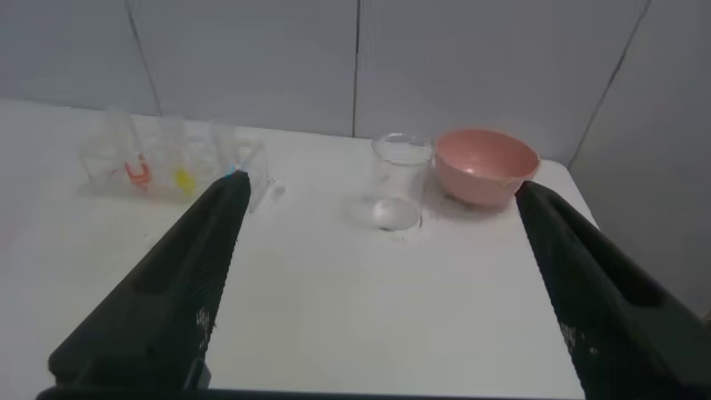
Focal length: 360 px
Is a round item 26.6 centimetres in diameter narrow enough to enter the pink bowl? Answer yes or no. no
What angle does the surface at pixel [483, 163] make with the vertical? 49 degrees
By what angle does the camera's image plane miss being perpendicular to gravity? 52 degrees
